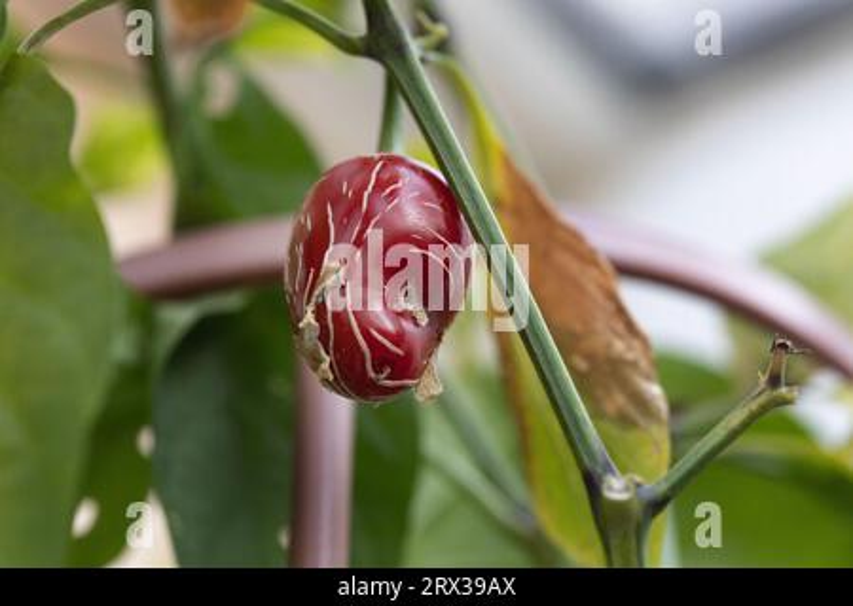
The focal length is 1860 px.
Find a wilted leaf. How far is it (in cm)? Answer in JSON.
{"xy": [580, 345], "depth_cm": 22.5}
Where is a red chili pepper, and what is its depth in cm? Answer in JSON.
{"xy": [376, 275], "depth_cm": 18.4}
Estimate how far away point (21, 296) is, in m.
0.234
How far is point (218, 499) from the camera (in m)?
0.276
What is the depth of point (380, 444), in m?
0.292
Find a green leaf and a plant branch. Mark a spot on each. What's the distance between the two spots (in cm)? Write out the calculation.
Green leaf: at (228, 438), depth ≈ 28.7 cm
Plant branch: at (725, 430), depth ≈ 18.8 cm
Gap in the image plane ≈ 6.1 cm
Depth gap = 28.7 − 18.8 = 9.9 cm
Straight-line distance = √(gap in the image plane² + depth gap²) = √(6.1² + 9.9²) = 11.6 cm
